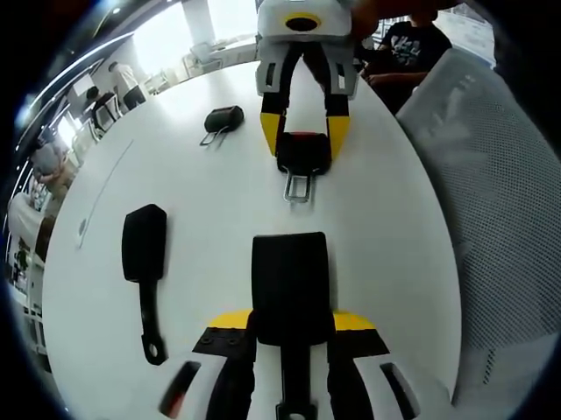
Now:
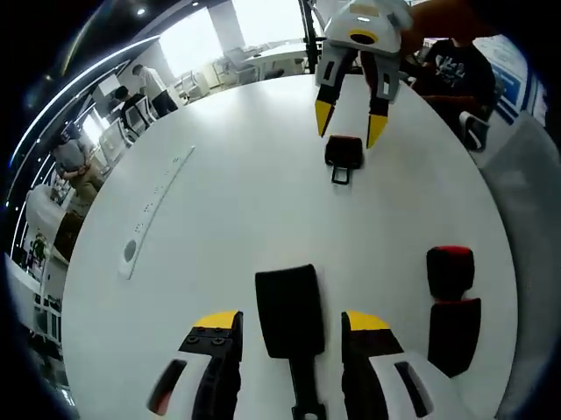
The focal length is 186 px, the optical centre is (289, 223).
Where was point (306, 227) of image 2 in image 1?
[170, 187]
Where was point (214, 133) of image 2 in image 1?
[146, 128]
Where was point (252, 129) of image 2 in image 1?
[170, 120]
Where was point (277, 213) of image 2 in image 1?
[158, 181]
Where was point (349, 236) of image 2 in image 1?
[194, 190]
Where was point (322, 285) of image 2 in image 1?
[166, 229]
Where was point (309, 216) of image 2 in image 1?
[174, 179]
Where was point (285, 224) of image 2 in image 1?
[159, 188]
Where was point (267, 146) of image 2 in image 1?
[172, 133]
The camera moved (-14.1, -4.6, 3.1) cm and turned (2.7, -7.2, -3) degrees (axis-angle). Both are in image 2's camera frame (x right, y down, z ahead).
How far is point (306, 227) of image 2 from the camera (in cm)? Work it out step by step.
In image 1: (170, 187)
Lens distortion: too large to triangulate
Estimated depth ≈ 18.7 cm
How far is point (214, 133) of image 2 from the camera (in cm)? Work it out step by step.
In image 1: (146, 128)
Lens distortion: too large to triangulate
Estimated depth ≈ 33.3 cm
